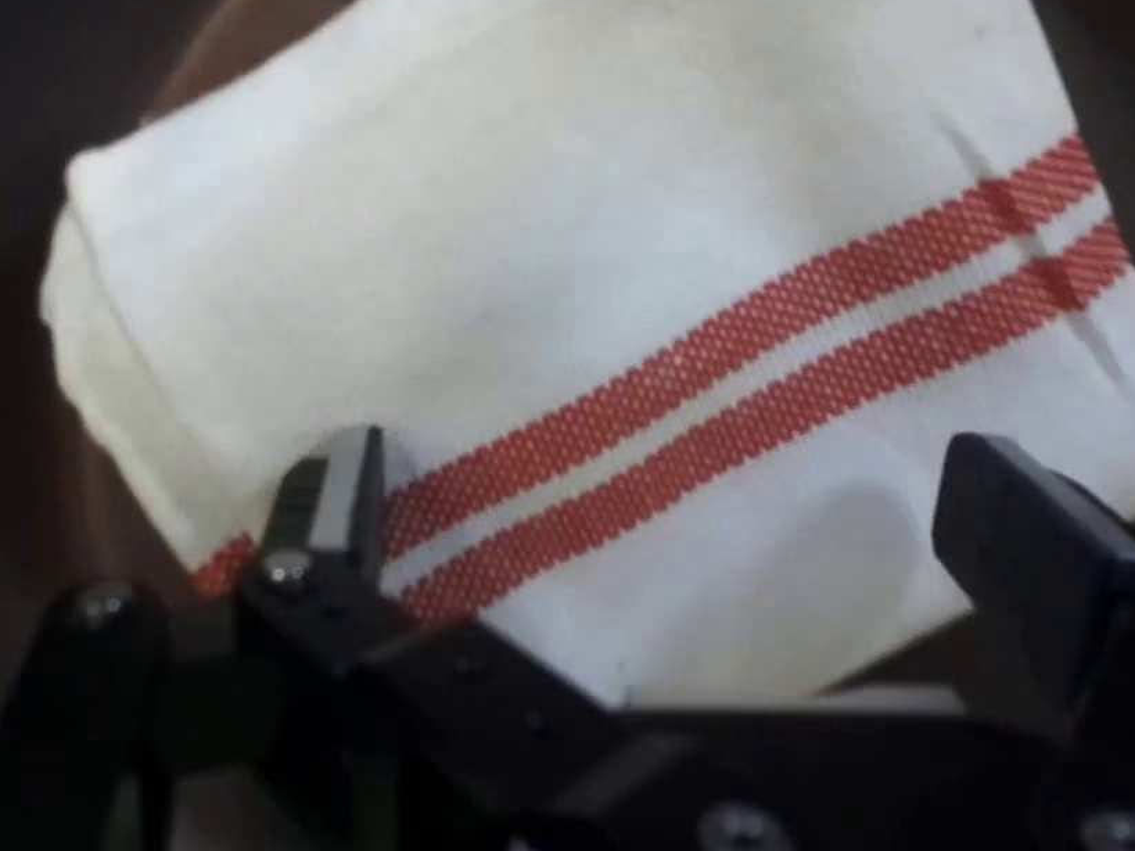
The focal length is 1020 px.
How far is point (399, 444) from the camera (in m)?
0.16
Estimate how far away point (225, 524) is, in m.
0.16
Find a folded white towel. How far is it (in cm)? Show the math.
Pixel: (574, 214)
Edge pixels: (185, 562), (1060, 74)
Apparent size = √((1060 − 185)² + (562 − 74)²) = 1002 px
Actual size ≈ 15.3 cm
Distance from the camera = focal length × actual size / apparent size = 1020 × 15.3 / 1002 = 15.6 cm
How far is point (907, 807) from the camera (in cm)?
8.1
